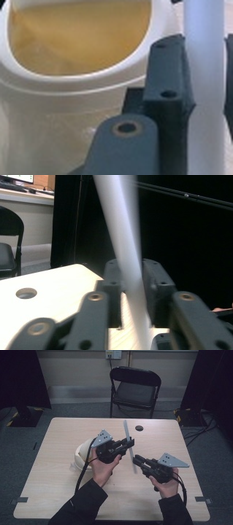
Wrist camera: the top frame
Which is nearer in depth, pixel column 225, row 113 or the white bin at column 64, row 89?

pixel column 225, row 113

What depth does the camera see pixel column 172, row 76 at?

0.085 m

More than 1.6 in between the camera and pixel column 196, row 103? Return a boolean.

true

